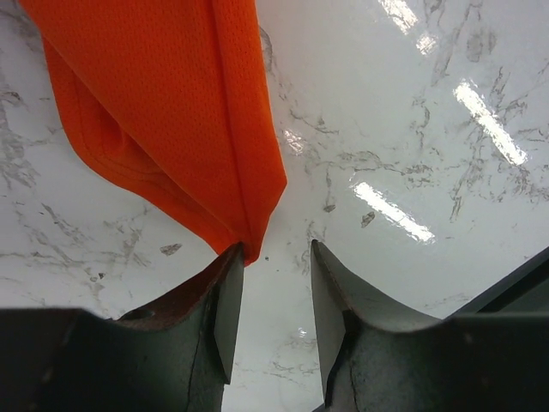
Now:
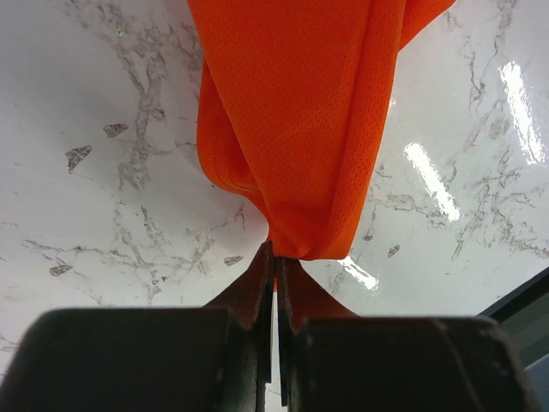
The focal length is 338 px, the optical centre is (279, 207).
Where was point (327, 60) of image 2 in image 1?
out of view
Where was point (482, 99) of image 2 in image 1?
[445, 9]
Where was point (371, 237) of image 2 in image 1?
[332, 206]
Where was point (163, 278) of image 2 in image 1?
[100, 275]
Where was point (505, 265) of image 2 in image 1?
[528, 220]
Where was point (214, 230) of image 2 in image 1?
[135, 220]
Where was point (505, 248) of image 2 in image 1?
[524, 200]
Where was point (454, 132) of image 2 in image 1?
[412, 61]
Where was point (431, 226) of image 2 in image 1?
[411, 184]
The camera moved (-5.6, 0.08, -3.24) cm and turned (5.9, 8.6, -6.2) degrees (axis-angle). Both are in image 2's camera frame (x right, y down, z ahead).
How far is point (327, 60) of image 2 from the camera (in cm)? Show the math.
Match in image 1: out of view, so can't triangulate
Estimated depth ≈ 9.9 cm
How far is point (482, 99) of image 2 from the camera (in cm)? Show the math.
Match in image 1: (445, 9)
Lens distortion: small
With the camera's turn undone = (445, 9) rotated by (-5.9, -8.6, 6.2) degrees = (396, 77)
Disparity in x = 396 - 482 = -86 px
Pixels from centre = 396 - 279 = 117 px
Depth = (focal length * move right - pixels from centre * move ahead) / disparity = (338 * (-5.6) - 117 * (-3.24)) / (-86) = (-1892.8 - (-379.08)) / (-86) = -1513.72 / (-86) = 17.6 cm
